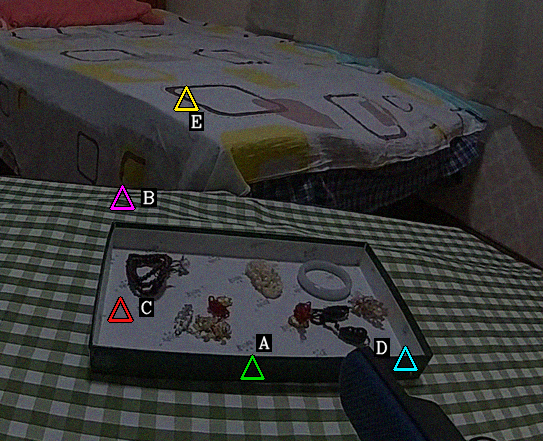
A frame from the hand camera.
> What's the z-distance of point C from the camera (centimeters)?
44.8
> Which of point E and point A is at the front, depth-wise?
point A
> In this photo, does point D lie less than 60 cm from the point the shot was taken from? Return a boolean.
True
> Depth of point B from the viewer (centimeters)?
66.0
